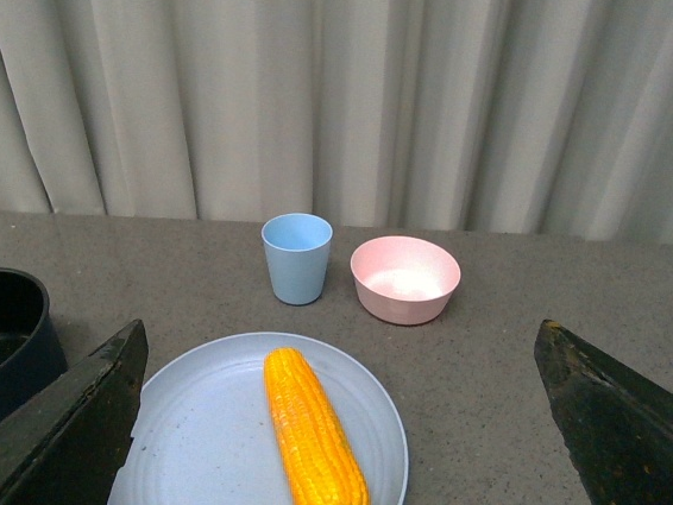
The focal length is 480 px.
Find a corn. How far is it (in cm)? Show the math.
Position in the image: (310, 427)
Edge pixels: (275, 439), (339, 422)
Size in pixels = sqrt((339 - 275)^2 + (439 - 422)^2) = 66 px
Real size: about 4.8 cm
Distance = focal length * real size / size in pixels = 480 * 4.8 / 66 = 34.9 cm
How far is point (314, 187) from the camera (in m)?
0.702
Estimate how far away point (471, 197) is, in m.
0.702
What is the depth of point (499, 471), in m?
0.367
